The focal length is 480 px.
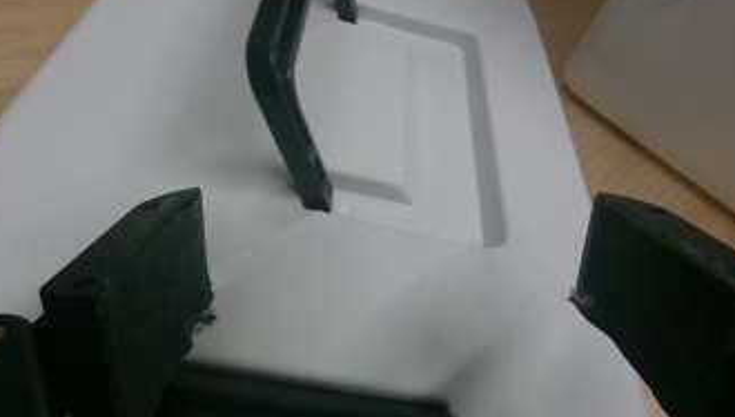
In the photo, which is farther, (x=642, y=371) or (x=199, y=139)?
(x=199, y=139)

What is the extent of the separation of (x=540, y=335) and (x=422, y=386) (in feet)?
0.115

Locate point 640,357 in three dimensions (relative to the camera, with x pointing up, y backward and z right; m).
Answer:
(-0.025, -0.083, 0.046)

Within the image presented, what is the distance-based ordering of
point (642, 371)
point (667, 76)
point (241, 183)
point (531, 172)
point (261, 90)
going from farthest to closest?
point (667, 76) > point (531, 172) > point (241, 183) > point (261, 90) > point (642, 371)

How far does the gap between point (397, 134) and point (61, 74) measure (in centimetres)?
10.1

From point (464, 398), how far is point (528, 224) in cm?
5.9

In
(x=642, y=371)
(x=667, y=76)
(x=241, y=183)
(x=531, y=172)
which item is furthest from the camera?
(x=667, y=76)

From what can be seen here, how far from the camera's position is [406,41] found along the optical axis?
0.640 feet

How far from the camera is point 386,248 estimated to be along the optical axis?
0.125 m

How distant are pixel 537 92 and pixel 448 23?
0.159 feet

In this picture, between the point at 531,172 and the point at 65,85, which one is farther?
the point at 531,172

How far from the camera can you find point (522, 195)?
151mm

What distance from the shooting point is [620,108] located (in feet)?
0.735

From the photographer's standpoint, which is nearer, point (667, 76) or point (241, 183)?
point (241, 183)

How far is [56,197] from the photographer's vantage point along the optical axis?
0.097 meters

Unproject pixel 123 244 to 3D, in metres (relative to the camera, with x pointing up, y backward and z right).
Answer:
(-0.005, -0.070, -0.036)

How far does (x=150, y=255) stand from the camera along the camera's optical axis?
0.070 meters

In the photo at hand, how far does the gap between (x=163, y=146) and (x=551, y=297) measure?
4.35 inches

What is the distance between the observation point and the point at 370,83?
16.8 centimetres

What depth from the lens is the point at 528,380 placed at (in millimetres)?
112

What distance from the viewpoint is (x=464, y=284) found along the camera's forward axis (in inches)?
4.88

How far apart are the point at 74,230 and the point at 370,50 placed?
12.4 cm

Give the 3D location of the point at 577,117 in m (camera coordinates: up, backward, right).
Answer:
(0.044, -0.235, 0.101)
